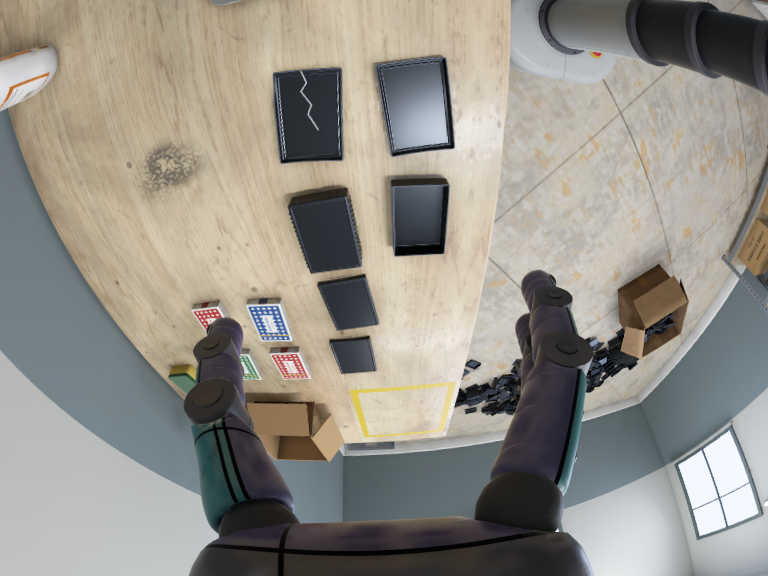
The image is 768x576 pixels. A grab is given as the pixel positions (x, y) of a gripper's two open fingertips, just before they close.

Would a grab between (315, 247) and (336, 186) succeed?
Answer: No

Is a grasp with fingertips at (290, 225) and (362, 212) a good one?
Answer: Yes

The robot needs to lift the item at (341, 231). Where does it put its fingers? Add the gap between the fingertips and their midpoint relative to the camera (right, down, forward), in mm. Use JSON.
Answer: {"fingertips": [[292, 235], [364, 224]], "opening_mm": 90, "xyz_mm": [-68, -70, 376]}

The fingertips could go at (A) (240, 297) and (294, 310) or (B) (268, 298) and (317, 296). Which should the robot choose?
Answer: A

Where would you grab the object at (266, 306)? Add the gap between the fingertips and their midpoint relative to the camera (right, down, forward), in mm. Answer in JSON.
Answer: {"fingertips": [[244, 305], [297, 325]], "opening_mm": 90, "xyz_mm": [-177, 43, 475]}

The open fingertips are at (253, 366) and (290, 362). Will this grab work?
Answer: No

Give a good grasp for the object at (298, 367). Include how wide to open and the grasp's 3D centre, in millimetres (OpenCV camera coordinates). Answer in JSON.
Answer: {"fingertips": [[261, 347], [310, 350]], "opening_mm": 89, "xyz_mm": [-173, 108, 534]}

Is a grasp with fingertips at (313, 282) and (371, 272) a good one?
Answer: No

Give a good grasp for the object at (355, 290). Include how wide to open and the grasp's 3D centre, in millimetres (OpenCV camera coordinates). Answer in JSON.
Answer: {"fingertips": [[321, 308], [380, 298]], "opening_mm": 90, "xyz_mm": [-49, 23, 467]}

